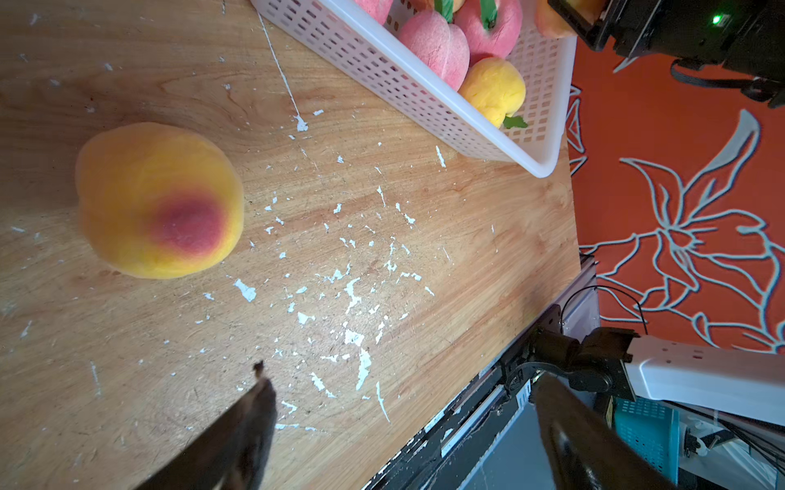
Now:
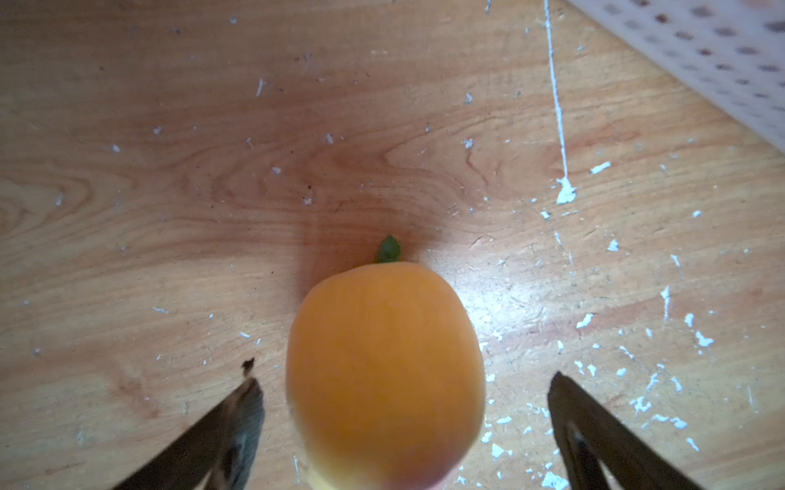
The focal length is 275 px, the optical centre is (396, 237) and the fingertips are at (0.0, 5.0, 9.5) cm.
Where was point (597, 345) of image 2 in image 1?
[350, 225]
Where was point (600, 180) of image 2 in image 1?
[320, 119]
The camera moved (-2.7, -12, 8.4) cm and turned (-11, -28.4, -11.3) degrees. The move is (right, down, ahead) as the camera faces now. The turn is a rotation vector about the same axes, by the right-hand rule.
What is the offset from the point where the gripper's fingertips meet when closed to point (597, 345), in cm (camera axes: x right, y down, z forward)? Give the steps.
Match in image 1: (350, 225)
Lens distortion: small
Without the rotation = (350, 225) rotated by (11, 28.4, 11.3) degrees = (500, 173)
Disparity in y = 173 − 345 = -172 px
Pixels from centre = 173 − 237 = -64 px
Depth = (focal length × move down − pixels from centre × move ahead) / disparity = (275 × (-12) − (-64) × 8.4) / (-172) = (-3300 − (-537.6)) / (-172) = -2762.4 / (-172) = 16.1 cm
Right of the camera ≈ 11.8 cm
Down from the camera ≈ 5.9 cm
From the fingertips = (right, down, depth) − fingertips = (11.8, 5.9, 16.1) − (0.0, 5.0, 9.5) = (11.8, 0.9, 6.6) cm
Between the fingers? no
